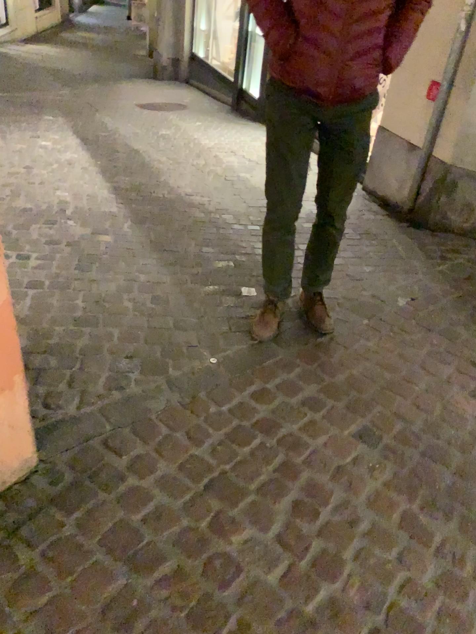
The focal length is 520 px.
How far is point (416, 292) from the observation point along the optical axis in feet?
9.04

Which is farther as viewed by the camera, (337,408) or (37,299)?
(37,299)

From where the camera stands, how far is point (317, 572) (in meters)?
1.34

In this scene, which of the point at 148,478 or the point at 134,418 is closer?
the point at 148,478

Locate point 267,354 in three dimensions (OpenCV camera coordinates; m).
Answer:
(0.12, 0.18, 2.11)

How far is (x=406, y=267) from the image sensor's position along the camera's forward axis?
3.02 metres

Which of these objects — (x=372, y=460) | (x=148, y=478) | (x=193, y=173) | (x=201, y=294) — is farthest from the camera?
(x=193, y=173)

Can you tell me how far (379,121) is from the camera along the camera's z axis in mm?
4109

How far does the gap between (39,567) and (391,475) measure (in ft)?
3.43

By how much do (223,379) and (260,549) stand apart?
694mm

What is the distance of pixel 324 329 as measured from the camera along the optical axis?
230cm

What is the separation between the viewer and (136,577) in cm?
125

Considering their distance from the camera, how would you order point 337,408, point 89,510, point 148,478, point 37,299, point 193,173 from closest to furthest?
point 89,510 < point 148,478 < point 337,408 < point 37,299 < point 193,173

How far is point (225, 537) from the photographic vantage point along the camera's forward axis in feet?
4.52

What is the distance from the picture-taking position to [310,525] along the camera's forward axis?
1454 mm

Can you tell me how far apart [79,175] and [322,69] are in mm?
2880

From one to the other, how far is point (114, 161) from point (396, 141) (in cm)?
241

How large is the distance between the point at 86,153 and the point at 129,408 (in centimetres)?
368

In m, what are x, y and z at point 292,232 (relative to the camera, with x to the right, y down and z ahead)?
(0.22, -0.30, 2.03)

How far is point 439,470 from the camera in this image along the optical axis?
169cm

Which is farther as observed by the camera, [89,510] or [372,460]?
[372,460]

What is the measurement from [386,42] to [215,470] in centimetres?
150

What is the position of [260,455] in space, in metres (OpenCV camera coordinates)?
(0.07, 0.46, 1.65)
